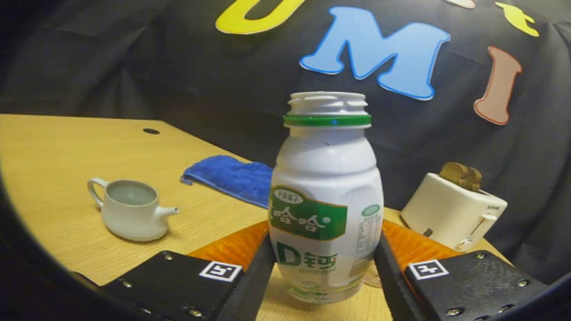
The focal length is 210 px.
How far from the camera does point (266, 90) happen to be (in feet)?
1.74

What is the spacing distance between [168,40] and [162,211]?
0.70 metres

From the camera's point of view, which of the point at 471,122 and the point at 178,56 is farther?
the point at 178,56

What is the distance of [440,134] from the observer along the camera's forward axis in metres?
0.42

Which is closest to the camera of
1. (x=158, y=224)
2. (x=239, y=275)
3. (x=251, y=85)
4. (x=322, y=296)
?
(x=239, y=275)

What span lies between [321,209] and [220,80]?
1.992 feet

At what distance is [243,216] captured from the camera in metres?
0.32

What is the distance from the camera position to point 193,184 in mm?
367

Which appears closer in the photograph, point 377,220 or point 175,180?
point 377,220

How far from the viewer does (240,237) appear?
11.8 cm

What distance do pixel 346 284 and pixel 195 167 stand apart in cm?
37.0

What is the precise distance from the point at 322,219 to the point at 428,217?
0.36m

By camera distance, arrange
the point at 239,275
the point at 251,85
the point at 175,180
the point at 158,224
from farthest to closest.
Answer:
1. the point at 251,85
2. the point at 175,180
3. the point at 158,224
4. the point at 239,275

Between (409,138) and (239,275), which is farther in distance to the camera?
(409,138)

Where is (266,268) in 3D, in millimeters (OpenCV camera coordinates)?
(-13, 72, 107)

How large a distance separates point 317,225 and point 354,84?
0.47 m

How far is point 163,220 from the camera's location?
189mm

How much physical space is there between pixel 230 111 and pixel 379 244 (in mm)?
562

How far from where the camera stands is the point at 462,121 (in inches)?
15.29

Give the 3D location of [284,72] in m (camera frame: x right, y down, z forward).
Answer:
(-0.007, -0.262, 0.506)

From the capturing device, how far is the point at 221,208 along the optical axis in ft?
1.07

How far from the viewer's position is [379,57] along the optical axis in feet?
1.41

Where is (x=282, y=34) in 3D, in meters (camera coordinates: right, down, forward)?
(-0.022, -0.403, 0.485)
